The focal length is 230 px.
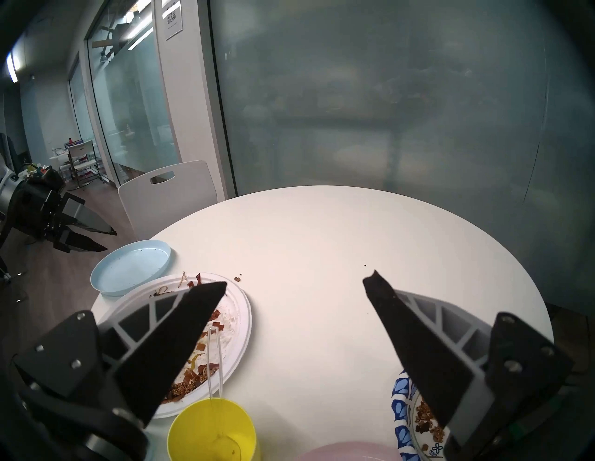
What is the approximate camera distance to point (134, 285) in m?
0.399

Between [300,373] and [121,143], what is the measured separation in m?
3.490

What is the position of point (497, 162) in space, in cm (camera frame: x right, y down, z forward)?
(61.0, -18.7, 58.3)

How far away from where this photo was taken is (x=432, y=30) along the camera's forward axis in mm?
533

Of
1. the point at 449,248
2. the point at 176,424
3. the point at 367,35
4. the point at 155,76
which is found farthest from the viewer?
the point at 155,76

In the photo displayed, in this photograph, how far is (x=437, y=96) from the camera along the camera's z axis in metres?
0.620

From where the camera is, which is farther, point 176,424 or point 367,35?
point 367,35

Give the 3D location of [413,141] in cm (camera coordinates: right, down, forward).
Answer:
(40.4, -28.4, 73.0)

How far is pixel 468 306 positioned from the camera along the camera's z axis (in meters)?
0.334

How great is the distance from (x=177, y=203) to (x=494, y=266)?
3.949ft

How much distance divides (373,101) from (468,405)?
0.879 m

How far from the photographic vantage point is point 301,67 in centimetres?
83.5

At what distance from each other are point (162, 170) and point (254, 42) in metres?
0.720

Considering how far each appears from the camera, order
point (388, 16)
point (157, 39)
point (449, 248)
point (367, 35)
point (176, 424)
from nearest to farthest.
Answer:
point (176, 424) < point (449, 248) < point (388, 16) < point (367, 35) < point (157, 39)

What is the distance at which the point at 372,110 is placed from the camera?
0.764m

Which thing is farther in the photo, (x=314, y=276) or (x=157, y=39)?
(x=157, y=39)

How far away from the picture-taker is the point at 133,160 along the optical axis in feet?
8.321

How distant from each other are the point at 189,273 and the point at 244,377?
23.0cm

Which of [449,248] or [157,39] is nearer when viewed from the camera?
[449,248]

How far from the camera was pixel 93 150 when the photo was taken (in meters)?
3.578

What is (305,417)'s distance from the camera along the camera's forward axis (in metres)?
0.226

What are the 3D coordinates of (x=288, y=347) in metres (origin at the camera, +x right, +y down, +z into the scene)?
(-0.008, 0.172, 0.306)

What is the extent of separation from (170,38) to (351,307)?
5.306 ft
